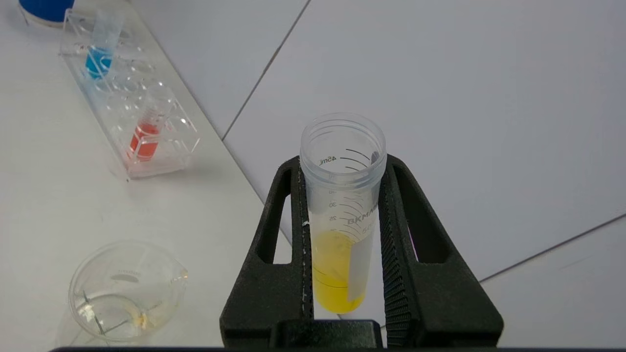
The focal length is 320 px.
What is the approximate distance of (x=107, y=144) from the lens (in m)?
0.421

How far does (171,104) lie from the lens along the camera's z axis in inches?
14.60

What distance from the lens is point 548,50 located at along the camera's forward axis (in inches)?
10.98

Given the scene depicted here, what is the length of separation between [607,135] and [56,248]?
0.524 meters

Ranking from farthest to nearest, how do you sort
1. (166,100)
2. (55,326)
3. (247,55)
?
(247,55) > (166,100) > (55,326)

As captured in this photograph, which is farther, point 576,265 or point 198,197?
point 198,197

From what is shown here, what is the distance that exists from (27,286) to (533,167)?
1.595 ft

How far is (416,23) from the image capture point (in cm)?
33.8

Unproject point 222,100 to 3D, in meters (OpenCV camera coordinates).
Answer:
(-0.160, -0.136, 0.545)

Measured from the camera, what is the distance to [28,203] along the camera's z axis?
12.88 inches

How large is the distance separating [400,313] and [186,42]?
2.020ft

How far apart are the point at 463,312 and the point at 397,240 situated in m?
0.026

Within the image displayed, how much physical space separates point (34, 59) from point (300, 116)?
37.0 cm

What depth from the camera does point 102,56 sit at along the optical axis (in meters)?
0.432

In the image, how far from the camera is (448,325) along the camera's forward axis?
0.219 ft

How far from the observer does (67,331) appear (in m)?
0.284

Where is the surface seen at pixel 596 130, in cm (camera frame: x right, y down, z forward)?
(24.3, -4.3, 27.3)

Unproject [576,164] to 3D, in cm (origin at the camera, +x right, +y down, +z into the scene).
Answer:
(23.6, -1.5, 28.6)

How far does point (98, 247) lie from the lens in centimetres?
34.1

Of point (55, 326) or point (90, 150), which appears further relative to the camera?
point (90, 150)

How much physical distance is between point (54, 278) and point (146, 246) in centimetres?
11.6

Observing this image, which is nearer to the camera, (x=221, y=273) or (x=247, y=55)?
(x=221, y=273)

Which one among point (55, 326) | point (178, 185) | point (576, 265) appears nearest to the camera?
point (55, 326)
